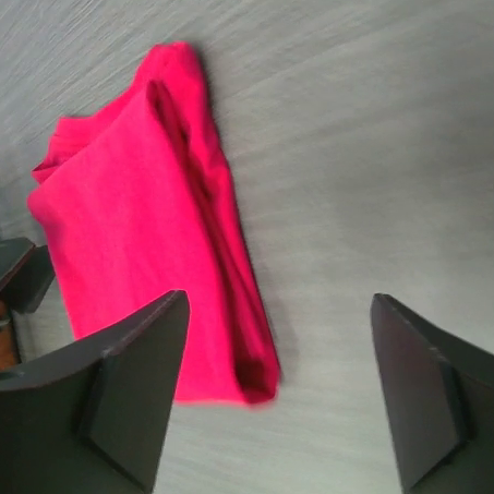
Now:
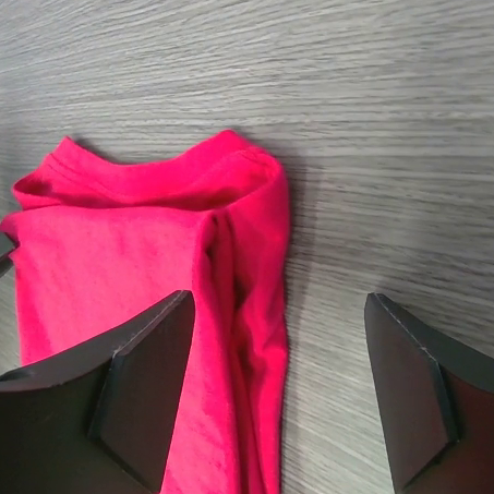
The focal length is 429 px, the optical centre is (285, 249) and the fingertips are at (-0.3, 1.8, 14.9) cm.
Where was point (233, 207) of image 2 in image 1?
[163, 75]
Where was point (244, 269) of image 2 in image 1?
[182, 116]
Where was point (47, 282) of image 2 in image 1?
[68, 224]
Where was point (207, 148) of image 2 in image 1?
[146, 63]
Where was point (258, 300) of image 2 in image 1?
[196, 133]
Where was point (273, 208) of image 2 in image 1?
[189, 68]
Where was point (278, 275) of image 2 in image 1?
[205, 113]
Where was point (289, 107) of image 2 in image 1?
[185, 12]
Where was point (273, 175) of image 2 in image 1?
[182, 48]
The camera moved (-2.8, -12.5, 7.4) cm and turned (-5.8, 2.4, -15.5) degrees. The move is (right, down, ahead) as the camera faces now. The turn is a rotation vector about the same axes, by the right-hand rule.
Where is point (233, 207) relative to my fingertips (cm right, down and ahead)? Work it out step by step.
Match in image 1: (163, 75)
Lens distortion: small
Corrected for the turn = (163, 75) rotated by (5.8, -2.4, 15.5) degrees = (197, -11)
Shift in y = -11 - 207 = -218 px
Pixels from centre = -11 - 249 = -260 px
Depth = (focal length × move down - pixels from centre × move ahead) / shift = (429 × (-12.5) - (-260) × 7.4) / (-218) = (-5362.5 - (-1924)) / (-218) = -3438.5 / (-218) = 15.8 cm
Right of the camera = (x - centre x) × depth / focal length = (233 - 285) × 15.8 / 429 = -1.9 cm
Down from the camera = (y - centre y) × depth / focal length = (207 - 249) × 15.8 / 429 = -1.5 cm
From the fingertips = (right, down, depth) - fingertips = (-1.9, -1.5, 15.8) - (-0.3, 1.8, 14.9) = (-1.6, -3.3, 0.9) cm
Would closing now pinch that exact spot? no
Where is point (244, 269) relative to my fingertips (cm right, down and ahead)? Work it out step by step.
Match in image 1: (182, 116)
Lens distortion: small
Corrected for the turn = (182, 116) rotated by (5.8, -2.4, 15.5) degrees = (206, 39)
Shift in y = 39 - 269 = -230 px
Pixels from centre = 39 - 249 = -210 px
Depth = (focal length × move down - pixels from centre × move ahead) / shift = (429 × (-12.5) - (-210) × 7.4) / (-230) = (-5362.5 - (-1554)) / (-230) = -3808.5 / (-230) = 16.6 cm
Right of the camera = (x - centre x) × depth / focal length = (244 - 285) × 16.6 / 429 = -1.6 cm
Down from the camera = (y - centre y) × depth / focal length = (269 - 249) × 16.6 / 429 = 0.8 cm
From the fingertips = (right, down, depth) - fingertips = (-1.6, 0.8, 16.6) - (-0.3, 1.8, 14.9) = (-1.3, -1.0, 1.7) cm
Would closing now pinch that exact spot? no
